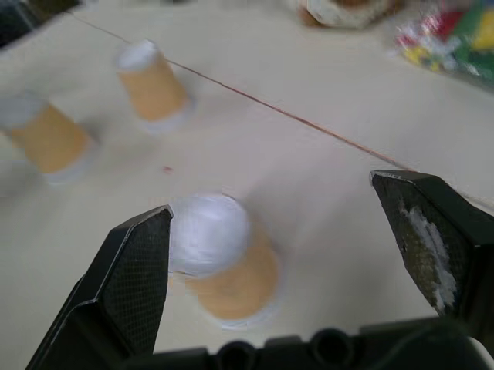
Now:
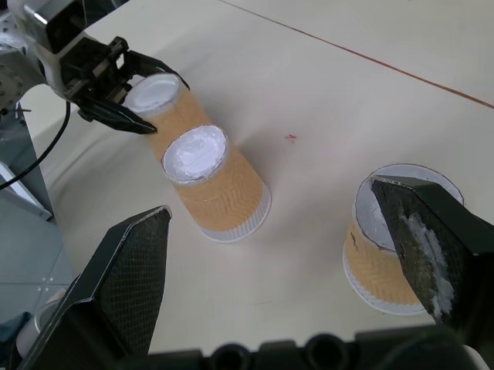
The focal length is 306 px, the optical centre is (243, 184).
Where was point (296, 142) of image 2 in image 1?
[172, 172]
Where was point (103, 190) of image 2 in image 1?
out of view
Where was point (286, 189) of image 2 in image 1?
hidden
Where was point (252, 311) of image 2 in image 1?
hidden
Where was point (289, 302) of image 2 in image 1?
hidden
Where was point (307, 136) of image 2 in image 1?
[183, 165]
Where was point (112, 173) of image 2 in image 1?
out of view
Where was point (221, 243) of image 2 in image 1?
hidden
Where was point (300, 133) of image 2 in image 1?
[177, 162]
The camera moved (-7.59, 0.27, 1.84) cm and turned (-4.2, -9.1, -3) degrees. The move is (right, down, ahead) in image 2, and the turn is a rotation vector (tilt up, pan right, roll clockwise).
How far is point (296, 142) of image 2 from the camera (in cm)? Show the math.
Same point in image 1: (172, 172)
Lens distortion: small
With the camera's turn undone = (172, 172) rotated by (4.2, 9.1, 3) degrees = (223, 148)
Parallax in x = 223 − 296 = -73 px
Pixels from centre = 223 − 243 = -20 px
Depth = (focal length × move right − pixels from centre × move ahead) / parallax = (306 × (-7.59) − (-20) × 1.84) / (-73) = (-2322.54 − (-36.8)) / (-73) = -2285.74 / (-73) = 31.3 cm
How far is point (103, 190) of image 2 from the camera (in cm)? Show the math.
Same point in image 1: out of view, so can't triangulate
Depth ≈ 34.2 cm
